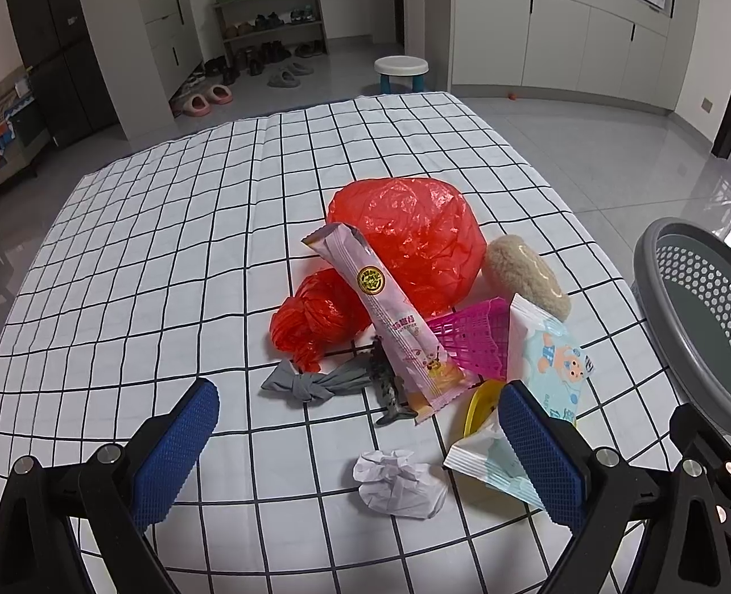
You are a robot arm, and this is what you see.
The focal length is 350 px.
<question>Report the depth value at the grey knotted cloth at x=311, y=384.
[A] 20.9 cm [B] 31.8 cm [C] 73.6 cm [D] 48.4 cm</question>
<answer>[A]</answer>
<question>Report the depth value at the crumpled white paper ball at x=397, y=484.
[A] 16.1 cm [B] 27.7 cm</question>
<answer>[A]</answer>
<question>Report the depth value at the surface at x=116, y=58.
[A] 31.1 cm [B] 60.3 cm [C] 227.0 cm [D] 117.0 cm</question>
<answer>[D]</answer>
<question>Report the depth value at the surface at x=429, y=191.
[A] 39.9 cm [B] 21.2 cm</question>
<answer>[B]</answer>
<question>Report the depth value at the beige plush toy at x=527, y=276.
[A] 9.4 cm [B] 20.0 cm</question>
<answer>[B]</answer>
<question>Report the depth value at the checked tabletop at x=143, y=256.
[A] 31.0 cm [B] 17.9 cm</question>
<answer>[A]</answer>
